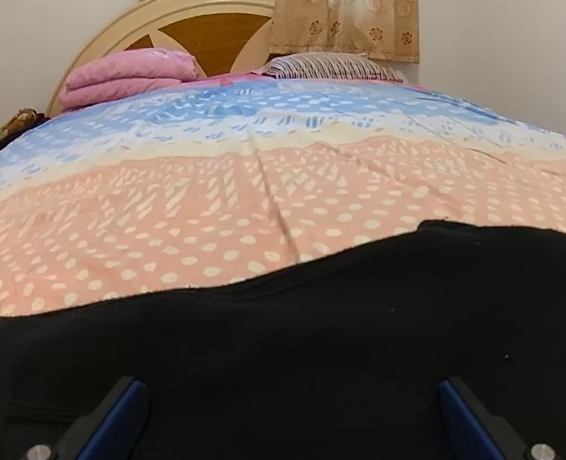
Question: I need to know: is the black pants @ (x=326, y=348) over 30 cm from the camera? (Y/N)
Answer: N

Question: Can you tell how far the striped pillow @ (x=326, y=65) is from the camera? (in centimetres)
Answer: 149.0 cm

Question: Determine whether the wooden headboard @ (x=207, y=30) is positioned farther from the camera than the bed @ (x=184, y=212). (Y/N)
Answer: Y

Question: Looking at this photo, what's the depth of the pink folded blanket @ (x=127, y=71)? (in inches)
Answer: 48.3 in

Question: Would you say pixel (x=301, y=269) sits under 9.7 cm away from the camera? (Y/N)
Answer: N

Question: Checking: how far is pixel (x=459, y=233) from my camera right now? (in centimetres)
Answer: 14.8 cm

